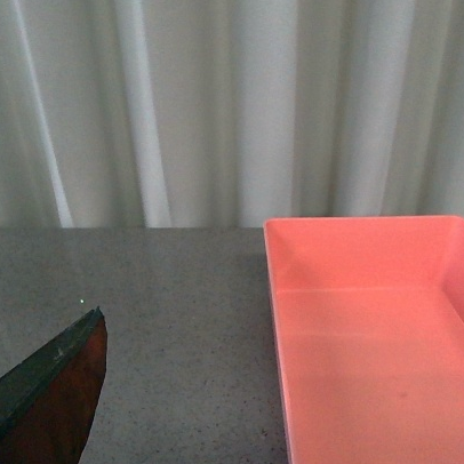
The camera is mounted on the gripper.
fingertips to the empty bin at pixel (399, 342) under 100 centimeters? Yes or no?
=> Yes
